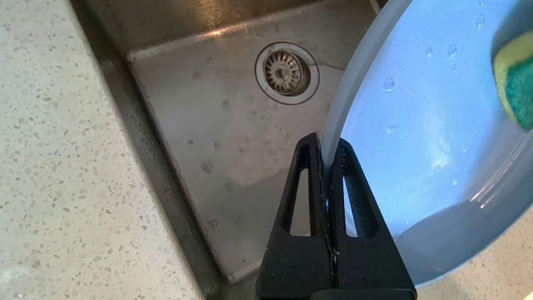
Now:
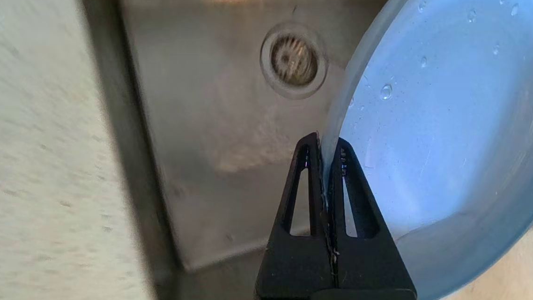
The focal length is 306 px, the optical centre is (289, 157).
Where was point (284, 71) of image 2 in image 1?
[280, 83]
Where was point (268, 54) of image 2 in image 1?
[262, 72]
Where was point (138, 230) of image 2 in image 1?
[168, 228]
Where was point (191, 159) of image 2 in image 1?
[214, 179]
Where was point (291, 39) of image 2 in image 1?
[280, 54]
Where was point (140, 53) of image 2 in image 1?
[152, 98]
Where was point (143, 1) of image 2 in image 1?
[146, 54]
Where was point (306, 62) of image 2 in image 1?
[298, 70]
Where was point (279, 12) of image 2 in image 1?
[264, 34]
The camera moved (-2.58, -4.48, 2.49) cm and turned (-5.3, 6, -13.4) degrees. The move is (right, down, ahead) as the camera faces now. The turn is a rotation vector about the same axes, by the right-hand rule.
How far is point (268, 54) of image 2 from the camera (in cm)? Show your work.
Match in image 1: (262, 72)
Lens distortion: small
With the camera's turn undone = (262, 72) rotated by (5.3, -6, 13.4) degrees = (253, 32)
Disparity in y = 32 - 54 = -22 px
Pixels from centre = 32 - 157 = -125 px
Depth = (focal length * move down - pixels from centre * move ahead) / disparity = (306 * (-4.48) - (-125) * 2.49) / (-22) = (-1370.88 - (-311.25)) / (-22) = -1059.63 / (-22) = 48.2 cm
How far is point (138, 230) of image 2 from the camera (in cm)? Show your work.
Match in image 1: (168, 228)
Lens distortion: small
With the camera's turn undone = (168, 228) rotated by (5.3, -6, 13.4) degrees = (121, 167)
Disparity in y = 167 - 230 = -63 px
Pixels from centre = 167 - 157 = 10 px
Depth = (focal length * move down - pixels from centre * move ahead) / disparity = (306 * (-4.48) - 10 * 2.49) / (-63) = (-1370.88 - 24.9) / (-63) = -1395.78 / (-63) = 22.2 cm
